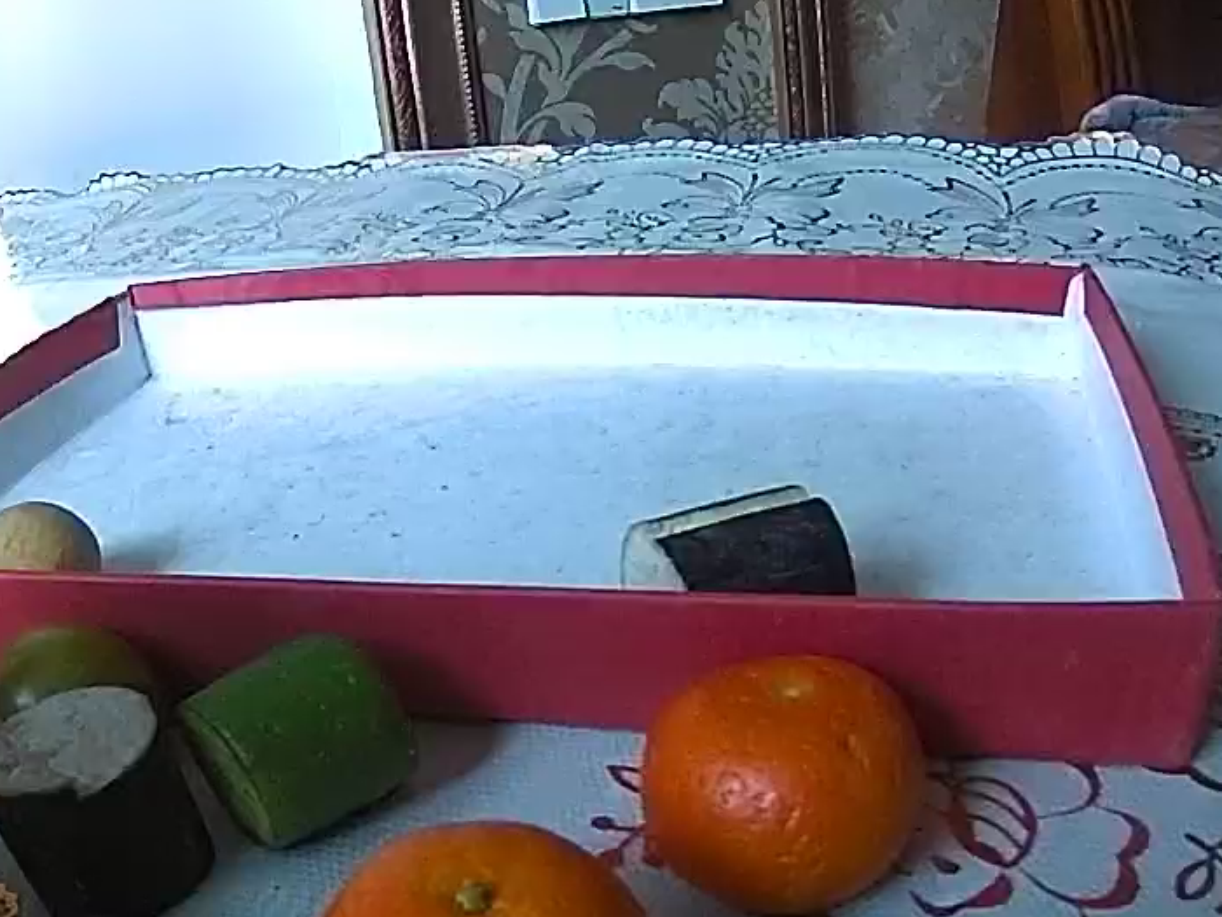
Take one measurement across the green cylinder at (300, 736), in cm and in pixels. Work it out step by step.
Physical size ≈ 3.1 cm
Edge pixels: (256, 658), (349, 822)
Size in the image = √((349 − 256)² + (822 − 658)²) = 189 px
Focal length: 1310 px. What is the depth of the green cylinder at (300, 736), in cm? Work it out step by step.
Distance from the camera = focal length × physical size ÷ size in the image = 1310 × 3.1 ÷ 189 = 21.5 cm
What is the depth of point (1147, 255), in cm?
44.8
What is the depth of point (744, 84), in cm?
102.6
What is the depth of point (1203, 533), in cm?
20.5
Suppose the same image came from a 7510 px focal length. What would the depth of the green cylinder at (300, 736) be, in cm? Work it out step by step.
Distance from the camera = focal length × physical size ÷ size in the image = 7510 × 3.1 ÷ 189 = 123.2 cm
